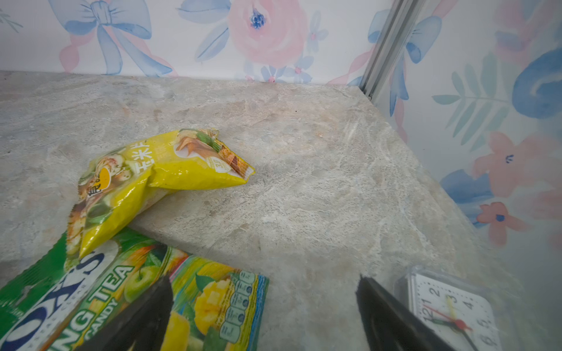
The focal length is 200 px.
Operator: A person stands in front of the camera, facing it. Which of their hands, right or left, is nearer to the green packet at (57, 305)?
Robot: right
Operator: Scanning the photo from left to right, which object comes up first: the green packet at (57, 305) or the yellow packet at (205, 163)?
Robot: the green packet
